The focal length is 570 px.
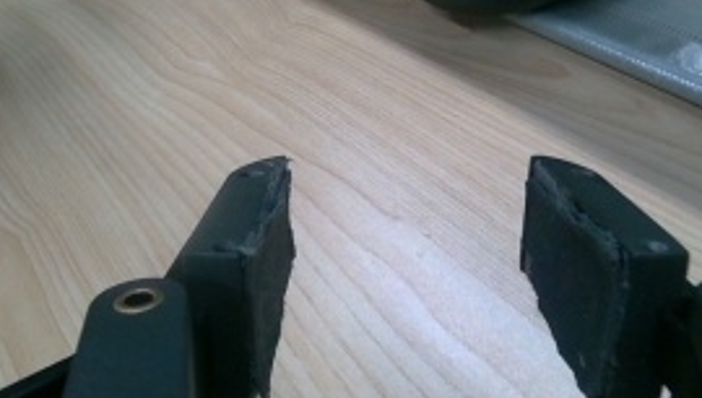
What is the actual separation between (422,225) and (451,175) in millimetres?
24

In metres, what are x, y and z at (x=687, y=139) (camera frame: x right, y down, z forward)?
(0.119, -0.021, 0.196)

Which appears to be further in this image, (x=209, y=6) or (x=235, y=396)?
(x=209, y=6)

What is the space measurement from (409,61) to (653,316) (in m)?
0.20

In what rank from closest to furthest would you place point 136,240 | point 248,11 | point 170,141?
point 136,240
point 170,141
point 248,11

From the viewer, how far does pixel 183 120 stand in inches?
10.77

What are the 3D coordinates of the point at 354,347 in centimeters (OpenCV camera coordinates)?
(0.1, 4.7, 18.3)

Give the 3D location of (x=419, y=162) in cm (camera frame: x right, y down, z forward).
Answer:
(2.7, -1.4, 22.1)

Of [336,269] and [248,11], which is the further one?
[248,11]

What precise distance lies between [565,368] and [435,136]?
0.10m

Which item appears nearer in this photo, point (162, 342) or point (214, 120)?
point (162, 342)

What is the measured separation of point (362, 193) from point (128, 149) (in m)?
0.12

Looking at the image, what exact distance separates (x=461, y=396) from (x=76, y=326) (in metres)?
0.14

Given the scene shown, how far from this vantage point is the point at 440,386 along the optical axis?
0.17 m

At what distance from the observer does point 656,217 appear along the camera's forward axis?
0.596ft

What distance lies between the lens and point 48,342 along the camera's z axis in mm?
216

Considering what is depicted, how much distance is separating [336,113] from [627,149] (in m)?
0.12

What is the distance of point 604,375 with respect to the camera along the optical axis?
7.7 cm

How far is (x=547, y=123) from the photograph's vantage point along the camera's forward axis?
0.21 meters

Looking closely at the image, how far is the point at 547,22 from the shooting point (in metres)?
0.24

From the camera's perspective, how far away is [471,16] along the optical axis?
0.26m

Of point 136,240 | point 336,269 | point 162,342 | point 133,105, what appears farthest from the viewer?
point 133,105

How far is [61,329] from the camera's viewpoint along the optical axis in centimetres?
21.8
